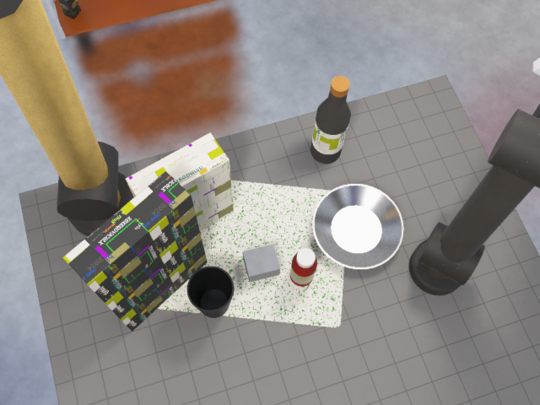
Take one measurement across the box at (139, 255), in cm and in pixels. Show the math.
Physical size ≈ 17.6 cm
Edges: (97, 294), (193, 206)
Size in pixels = √((193 − 97)² + (294 − 206)²) = 130 px
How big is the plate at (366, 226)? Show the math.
Physical size ≈ 16.3 cm
Edges: (313, 226), (402, 226)
Size in pixels = 402 − 313 = 89 px
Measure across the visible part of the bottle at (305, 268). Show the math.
Physical size ≈ 4.1 cm
Edges: (291, 264), (315, 271)
Size in pixels = √((315 − 291)² + (271 − 264)²) = 25 px
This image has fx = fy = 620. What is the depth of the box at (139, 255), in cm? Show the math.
Distance = focal length × physical size / size in pixels = 620 × 17.6 / 130 = 83.9 cm
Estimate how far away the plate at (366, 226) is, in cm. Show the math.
Distance = focal length × physical size / size in pixels = 620 × 16.3 / 89 = 113.6 cm
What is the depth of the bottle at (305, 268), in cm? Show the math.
Distance = focal length × physical size / size in pixels = 620 × 4.1 / 25 = 101.7 cm
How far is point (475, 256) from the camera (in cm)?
99.6
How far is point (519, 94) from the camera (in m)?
2.213
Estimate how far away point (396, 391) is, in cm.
103.8
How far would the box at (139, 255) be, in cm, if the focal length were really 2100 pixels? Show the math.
Distance = focal length × physical size / size in pixels = 2100 × 17.6 / 130 = 284.3 cm
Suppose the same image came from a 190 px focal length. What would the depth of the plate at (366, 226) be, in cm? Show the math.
Distance = focal length × physical size / size in pixels = 190 × 16.3 / 89 = 34.8 cm
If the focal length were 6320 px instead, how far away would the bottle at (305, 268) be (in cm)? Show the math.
Distance = focal length × physical size / size in pixels = 6320 × 4.1 / 25 = 1036.5 cm
